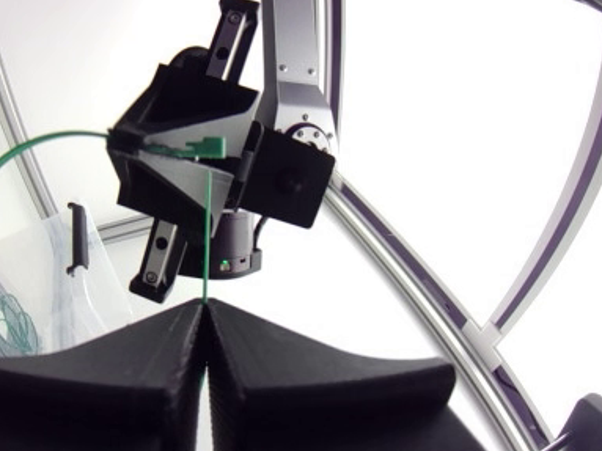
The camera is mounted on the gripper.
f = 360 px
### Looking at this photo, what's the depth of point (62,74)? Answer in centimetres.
57 centimetres.

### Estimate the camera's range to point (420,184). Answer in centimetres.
75 centimetres.

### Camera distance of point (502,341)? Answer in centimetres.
60 centimetres.

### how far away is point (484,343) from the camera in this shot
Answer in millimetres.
629 millimetres.

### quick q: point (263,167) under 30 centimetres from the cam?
Yes.

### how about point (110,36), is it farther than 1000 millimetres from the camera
No.

